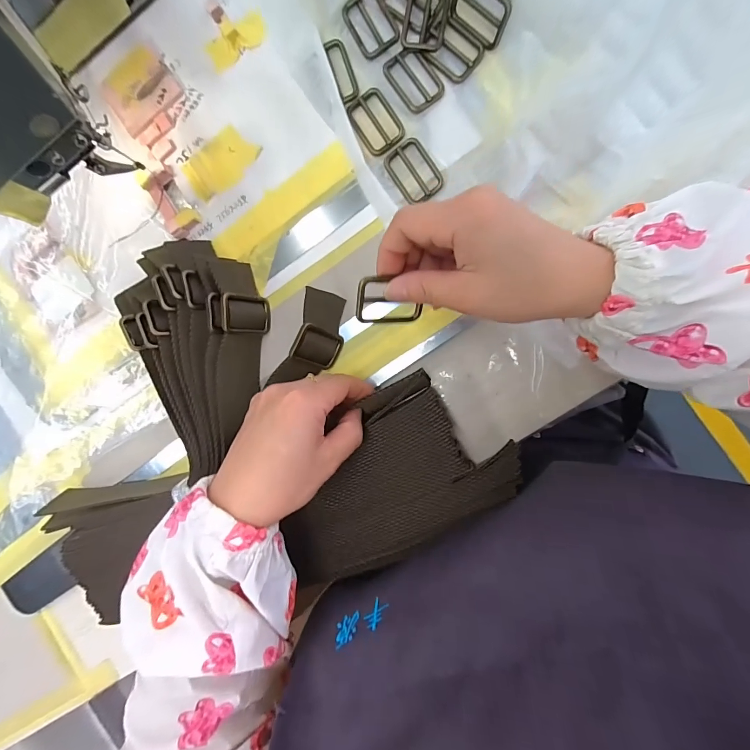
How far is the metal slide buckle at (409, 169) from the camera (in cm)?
26.6
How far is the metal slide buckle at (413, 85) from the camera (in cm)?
26.1
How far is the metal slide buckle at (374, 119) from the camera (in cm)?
26.7
